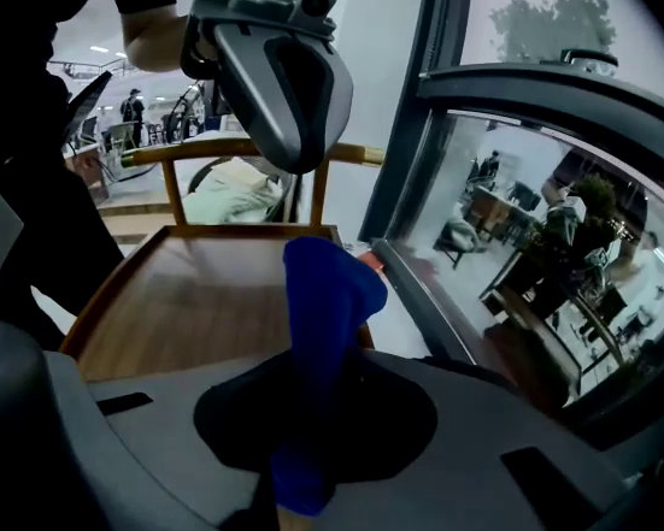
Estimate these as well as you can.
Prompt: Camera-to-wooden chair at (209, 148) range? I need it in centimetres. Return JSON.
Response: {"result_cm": 18.3}

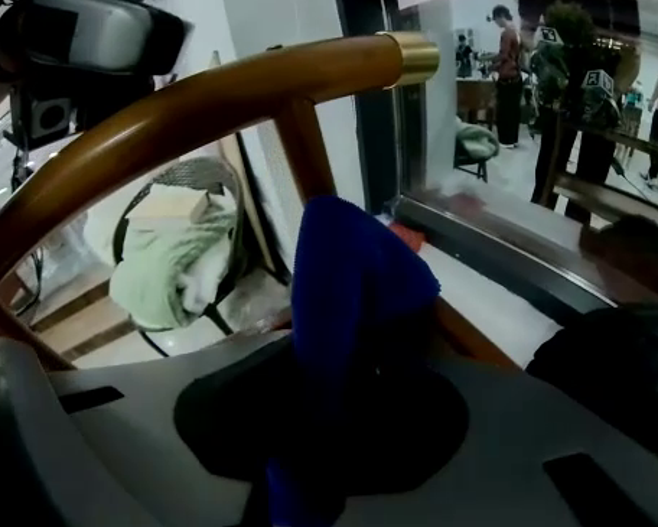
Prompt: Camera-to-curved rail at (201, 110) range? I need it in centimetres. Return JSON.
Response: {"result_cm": 5.8}

